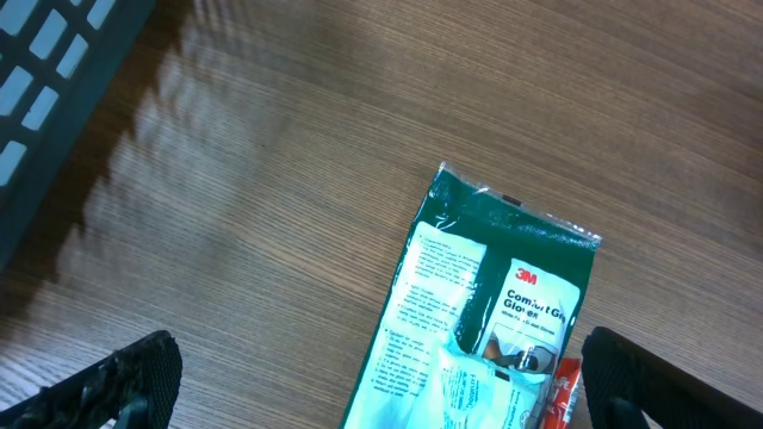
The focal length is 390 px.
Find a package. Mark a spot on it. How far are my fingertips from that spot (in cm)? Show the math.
Where the fingertips would meet: at (379, 352), depth: about 9.5 cm
Package: at (494, 272), depth: about 27.0 cm
Ahead = object depth - fingertip depth = 27.0 - 9.5 = 17.5 cm
Right of the fingertips: about 7.8 cm
Down from the fingertips: about 0.6 cm
Total distance = sqrt(ahead^2 + right^2 + down^2) = sqrt(17.5^2 + 7.8^2 + 0.6^2) = 19.2 cm
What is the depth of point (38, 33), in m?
0.216
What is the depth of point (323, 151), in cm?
29.0
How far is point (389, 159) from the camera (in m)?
0.294
